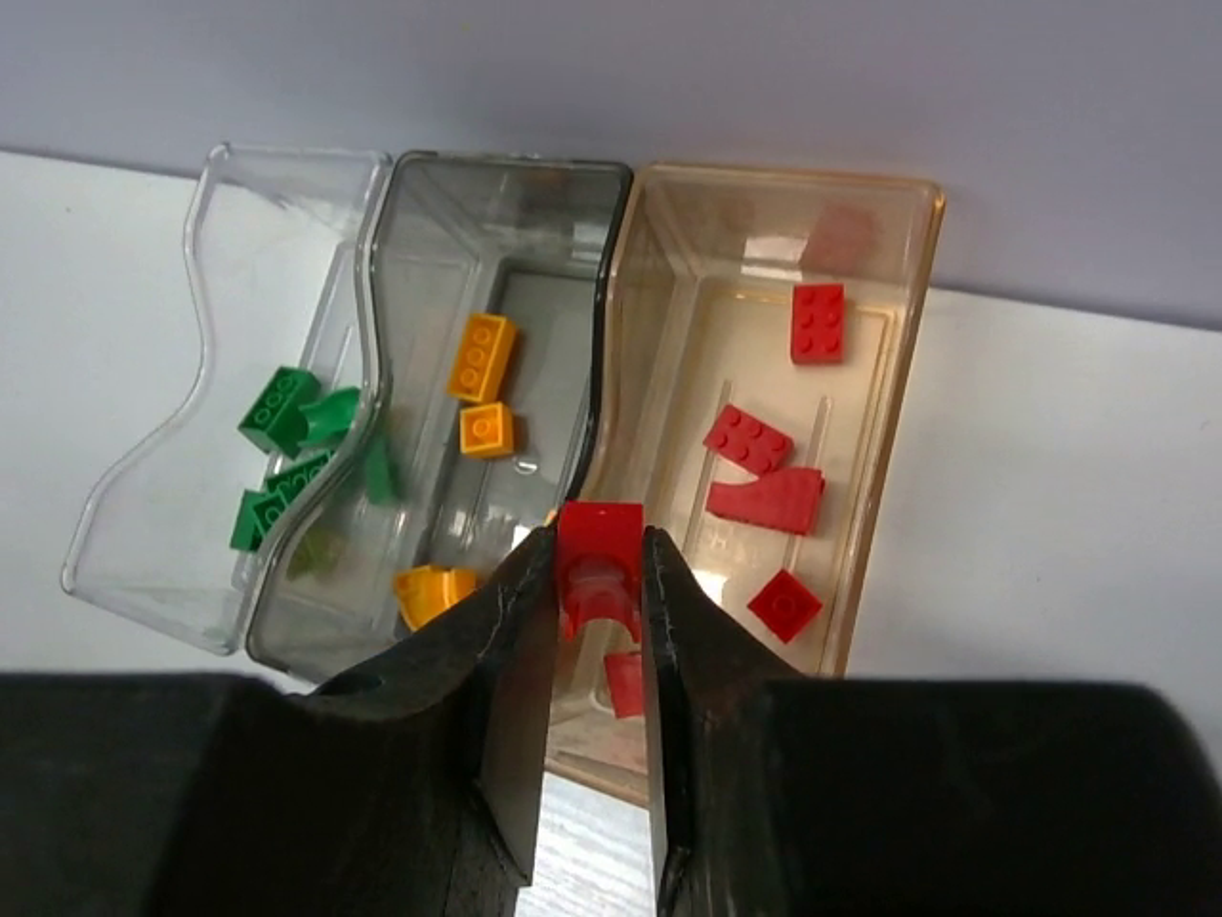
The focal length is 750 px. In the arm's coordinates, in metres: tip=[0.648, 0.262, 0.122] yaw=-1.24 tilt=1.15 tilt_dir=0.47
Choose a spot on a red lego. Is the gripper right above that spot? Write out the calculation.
Red lego: pixel (739, 438)
Going straight down, the gripper lands at: (599, 547)
Error right in the image ≈ 0.014 m
Error up in the image ≈ 0.045 m
Image right, in the arm's axes = (cos(yaw), sin(yaw)) = (cos(-1.24), sin(-1.24)) = (0.325, -0.946)
Image up, in the arm's axes = (-sin(yaw), cos(yaw)) = (0.946, 0.325)
Move = error right × image right + error up × image up = 0.014 × (0.325, -0.946) + 0.045 × (0.946, 0.325) = (0.047, 0.001) m
Target = tip + move = (0.648, 0.262) + (0.047, 0.001) = (0.695, 0.263) m
Distance to move = √(0.047² + 0.001²) = 0.047 m
Lined up (within 0.02 m)? 0.047 ≥ 0.02, so no
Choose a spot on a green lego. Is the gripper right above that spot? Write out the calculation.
Green lego: pixel (273, 425)
Going straight down, the gripper lands at: (599, 547)
Error right in the image ≈ -0.161 m
Error up in the image ≈ 0.062 m
Image right, in the arm's axes = (cos(yaw), sin(yaw)) = (cos(-1.24), sin(-1.24)) = (0.325, -0.946)
Image up, in the arm's axes = (-sin(yaw), cos(yaw)) = (0.946, 0.325)
Move = error right × image right + error up × image up = -0.161 × (0.325, -0.946) + 0.062 × (0.946, 0.325) = (0.006, 0.172) m
Target = tip + move = (0.648, 0.262) + (0.006, 0.172) = (0.654, 0.434) m
Distance to move = √(0.006² + 0.172²) = 0.172 m
Lined up (within 0.02 m)? 0.172 ≥ 0.02, so no
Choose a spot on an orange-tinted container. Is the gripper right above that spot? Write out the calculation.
Orange-tinted container: pixel (715, 249)
Going straight down, the gripper lands at: (599, 547)
Error right in the image ≈ 0.011 m
Error up in the image ≈ 0.105 m
Image right, in the arm's axes = (cos(yaw), sin(yaw)) = (cos(-1.24), sin(-1.24)) = (0.325, -0.946)
Image up, in the arm's axes = (-sin(yaw), cos(yaw)) = (0.946, 0.325)
Move = error right × image right + error up × image up = 0.011 × (0.325, -0.946) + 0.105 × (0.946, 0.325) = (0.103, 0.024) m
Target = tip + move = (0.648, 0.262) + (0.103, 0.024) = (0.751, 0.286) m
Distance to move = √(0.103² + 0.024²) = 0.106 m
Lined up (within 0.02 m)? 0.106 ≥ 0.02, so no
